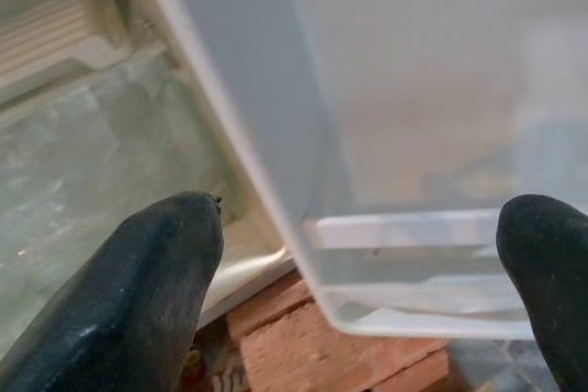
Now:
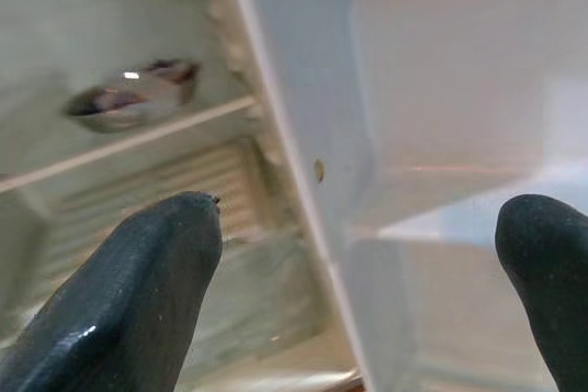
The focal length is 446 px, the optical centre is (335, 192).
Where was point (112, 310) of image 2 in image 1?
on the gripper
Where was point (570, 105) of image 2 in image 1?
out of view
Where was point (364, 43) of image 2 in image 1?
out of view
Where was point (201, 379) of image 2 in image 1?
hidden
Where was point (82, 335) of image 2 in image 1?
on the gripper
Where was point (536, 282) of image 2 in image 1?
on the gripper
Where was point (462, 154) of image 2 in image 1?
out of view
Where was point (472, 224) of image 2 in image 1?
out of view
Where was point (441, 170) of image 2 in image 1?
out of view
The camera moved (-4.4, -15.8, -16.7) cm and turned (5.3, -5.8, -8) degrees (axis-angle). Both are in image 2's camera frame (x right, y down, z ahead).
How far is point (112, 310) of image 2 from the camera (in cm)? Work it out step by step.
Same point in image 1: it moves with the camera, so can't triangulate
Depth by eye: about 5.9 cm
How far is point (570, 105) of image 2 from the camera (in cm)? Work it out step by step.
Same point in image 1: out of view, so can't triangulate
Depth by eye: about 29.9 cm
